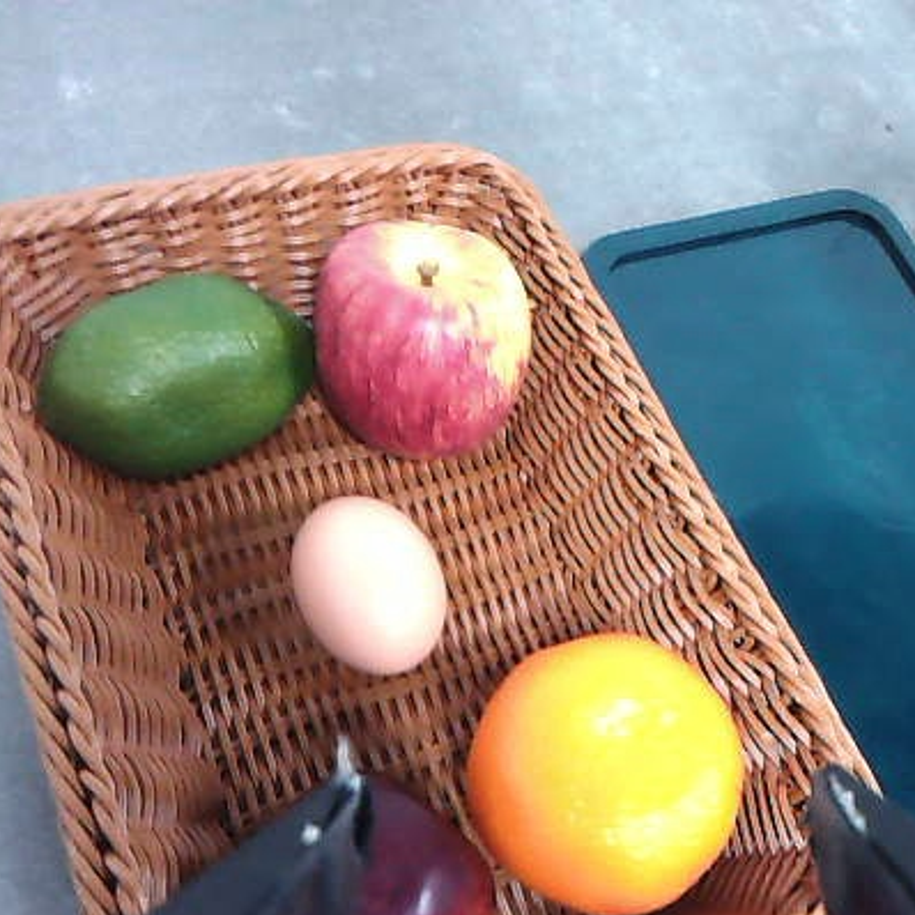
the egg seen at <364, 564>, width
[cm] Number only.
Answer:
4.4
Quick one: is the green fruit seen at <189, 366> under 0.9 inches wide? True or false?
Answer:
false
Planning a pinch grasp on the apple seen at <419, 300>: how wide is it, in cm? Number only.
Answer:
6.7
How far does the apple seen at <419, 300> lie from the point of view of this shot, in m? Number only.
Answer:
0.319
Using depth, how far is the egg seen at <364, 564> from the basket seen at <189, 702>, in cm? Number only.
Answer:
7.0
